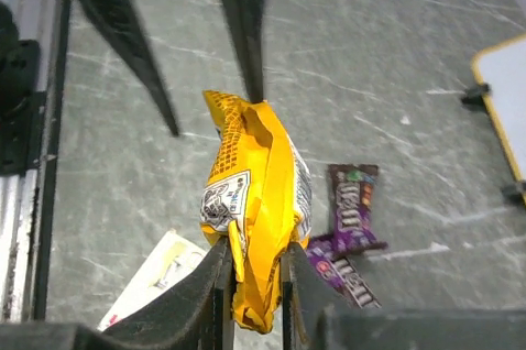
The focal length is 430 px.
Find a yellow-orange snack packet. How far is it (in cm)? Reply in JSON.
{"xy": [255, 204], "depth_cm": 14.0}
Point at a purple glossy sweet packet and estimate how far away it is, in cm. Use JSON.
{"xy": [339, 273], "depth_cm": 44.1}
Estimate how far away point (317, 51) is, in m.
0.616
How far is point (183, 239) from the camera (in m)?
0.426
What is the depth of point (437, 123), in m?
0.576
